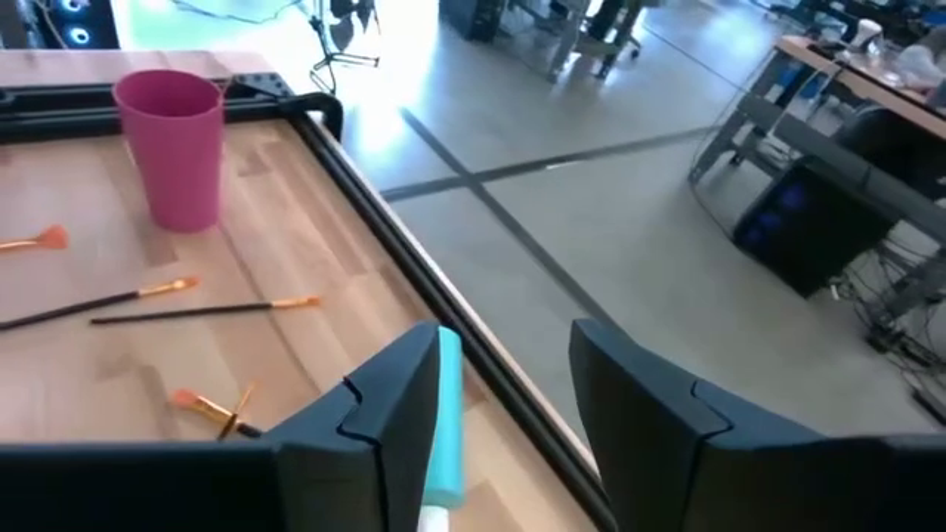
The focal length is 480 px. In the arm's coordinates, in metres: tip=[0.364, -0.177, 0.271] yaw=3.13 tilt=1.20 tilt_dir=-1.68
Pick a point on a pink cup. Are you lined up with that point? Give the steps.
Pink cup: pixel (169, 101)
Where the gripper would land if it went straight down: below the image
Gap right in the image ≈ -0.246 m
Gap up in the image ≈ 0.333 m
Image right, in the arm's axes = (cos(yaw), sin(yaw)) = (cos(3.13), sin(3.13)) = (-1.000, 0.012)
Image up, in the arm's axes = (-sin(yaw), cos(yaw)) = (-0.012, -1.000)
Move = gap right * image right + gap up * image up = -0.246 * (-1.000, 0.012) + 0.333 * (-0.012, -1.000) = (0.242, -0.336) m
Goal = tip + move = (0.364, -0.177) + (0.242, -0.336) = (0.606, -0.513) m
Length of the move = sqrt(0.242^2 + (-0.336)^2) = 0.414 m
Lined up (within 0.02 m)? 0.414 >= 0.02, so no
